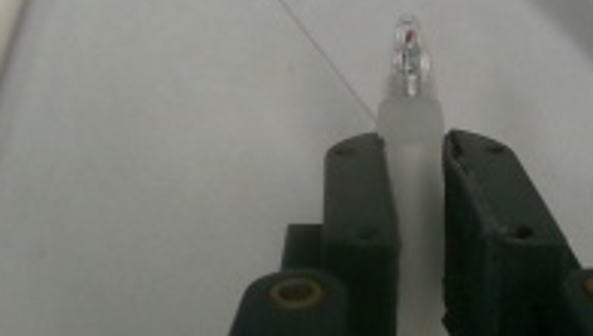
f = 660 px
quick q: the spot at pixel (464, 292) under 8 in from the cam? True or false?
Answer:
True
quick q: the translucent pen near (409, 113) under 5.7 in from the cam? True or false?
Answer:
True
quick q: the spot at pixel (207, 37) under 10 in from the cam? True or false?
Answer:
True
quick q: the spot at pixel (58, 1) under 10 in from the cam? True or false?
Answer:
True
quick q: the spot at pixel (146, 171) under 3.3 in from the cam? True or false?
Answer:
False
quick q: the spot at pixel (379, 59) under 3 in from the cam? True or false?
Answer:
False
